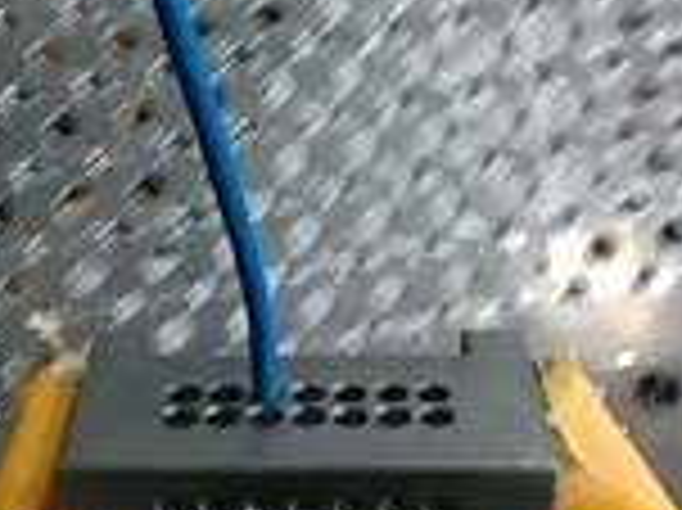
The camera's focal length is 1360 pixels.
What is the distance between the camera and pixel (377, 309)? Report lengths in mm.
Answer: Estimated at 369 millimeters.
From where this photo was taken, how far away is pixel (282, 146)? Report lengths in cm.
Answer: Its depth is about 36.6 centimeters.
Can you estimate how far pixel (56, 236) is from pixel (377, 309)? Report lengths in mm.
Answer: That's roughly 88 millimeters.
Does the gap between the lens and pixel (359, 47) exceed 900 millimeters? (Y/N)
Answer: N.
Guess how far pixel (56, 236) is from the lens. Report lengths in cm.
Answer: Close to 35.7 centimeters.
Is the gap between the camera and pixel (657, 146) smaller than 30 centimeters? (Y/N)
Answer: N.
